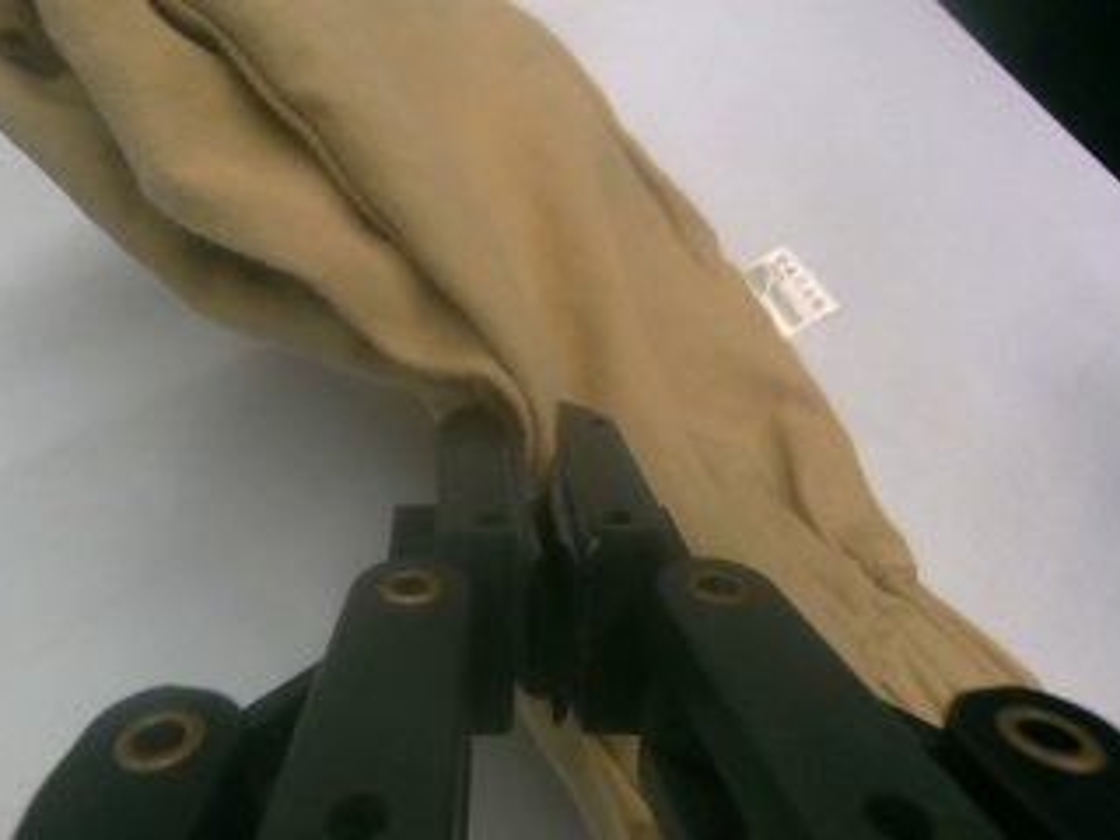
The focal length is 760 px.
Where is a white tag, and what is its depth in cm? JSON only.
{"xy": [785, 288], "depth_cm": 24.7}
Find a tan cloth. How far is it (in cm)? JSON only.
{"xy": [358, 162], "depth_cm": 8.6}
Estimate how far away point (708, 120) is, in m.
0.276
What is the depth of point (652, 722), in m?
0.073
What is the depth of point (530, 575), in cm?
8.8
